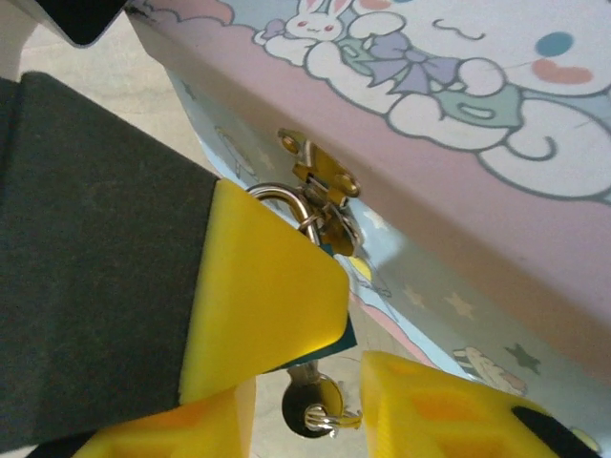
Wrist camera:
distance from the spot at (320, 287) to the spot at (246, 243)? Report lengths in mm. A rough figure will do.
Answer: That's roughly 23 mm.
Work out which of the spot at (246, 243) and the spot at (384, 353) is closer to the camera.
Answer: The spot at (246, 243).
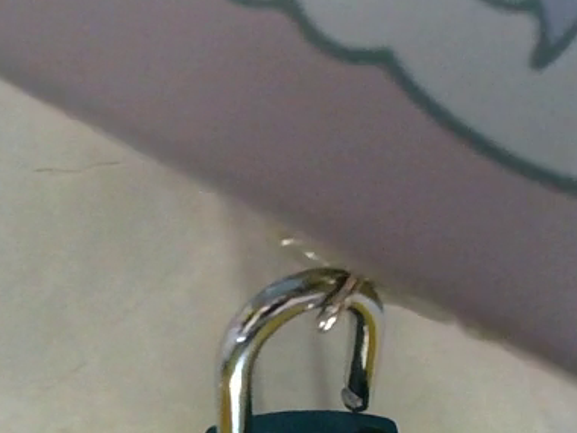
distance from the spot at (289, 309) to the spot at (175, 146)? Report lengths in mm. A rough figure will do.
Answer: That's roughly 46 mm.
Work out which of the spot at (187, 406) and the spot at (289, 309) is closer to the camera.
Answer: The spot at (289, 309).
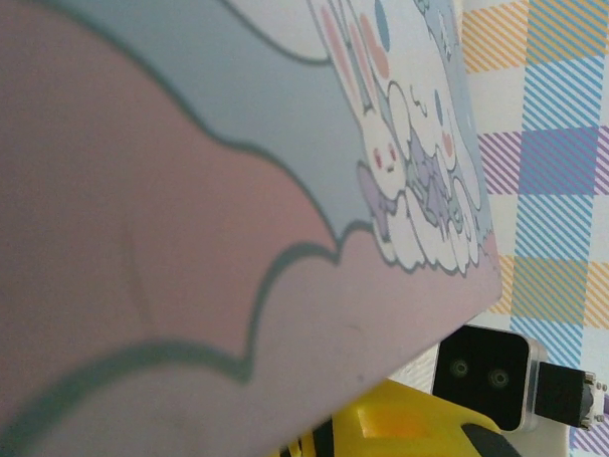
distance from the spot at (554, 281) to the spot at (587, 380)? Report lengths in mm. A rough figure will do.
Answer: That's roughly 443 mm.
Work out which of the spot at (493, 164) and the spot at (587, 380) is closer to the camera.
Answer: The spot at (587, 380).
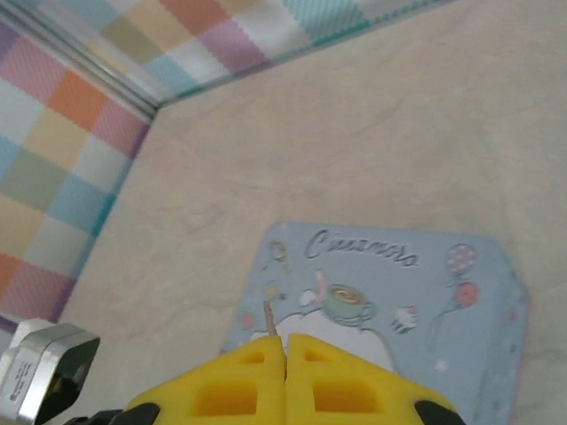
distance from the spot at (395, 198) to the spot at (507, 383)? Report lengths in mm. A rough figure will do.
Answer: That's roughly 170 mm.
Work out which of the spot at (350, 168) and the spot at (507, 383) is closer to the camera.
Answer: The spot at (507, 383).
